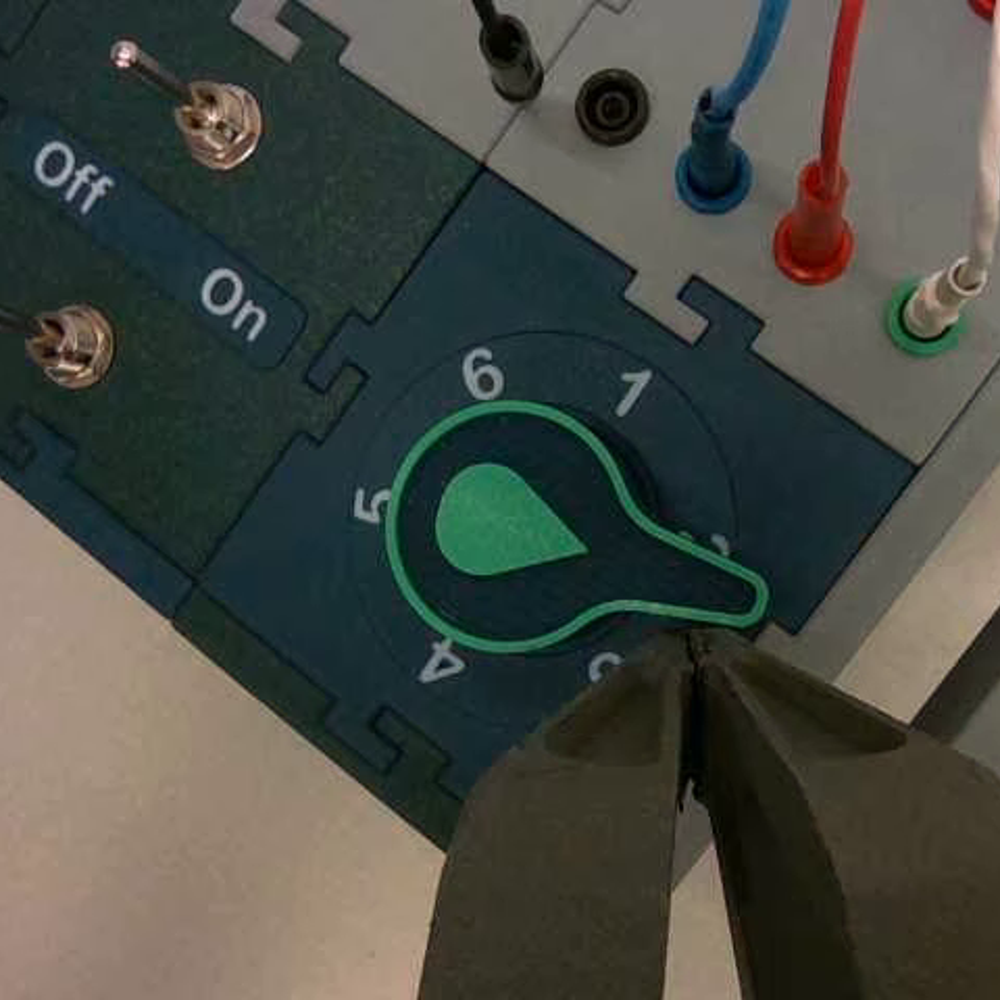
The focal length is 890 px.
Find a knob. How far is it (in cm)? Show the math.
Pixel: (536, 528)
Edge pixels: (558, 410), (583, 629)
Span in pixels = √((583 - 558)² + (629 - 410)²) = 220 px
Physical span ≈ 3.7 cm
Distance from the camera = focal length × physical span / span in pixels = 890 × 3.7 / 220 = 15.0 cm
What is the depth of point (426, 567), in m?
0.146
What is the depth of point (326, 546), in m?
0.169
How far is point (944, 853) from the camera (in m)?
0.072
